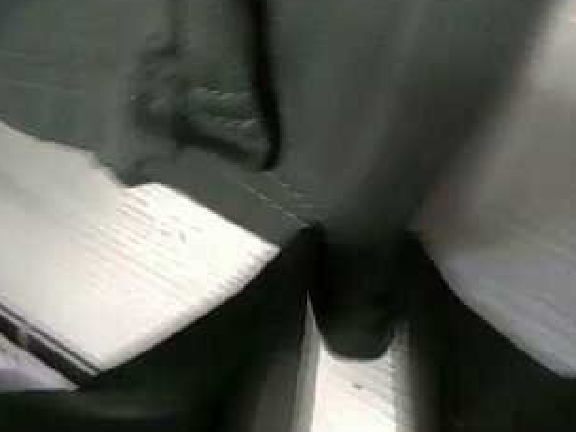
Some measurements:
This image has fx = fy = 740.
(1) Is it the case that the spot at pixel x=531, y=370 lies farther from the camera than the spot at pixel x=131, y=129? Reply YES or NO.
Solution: NO
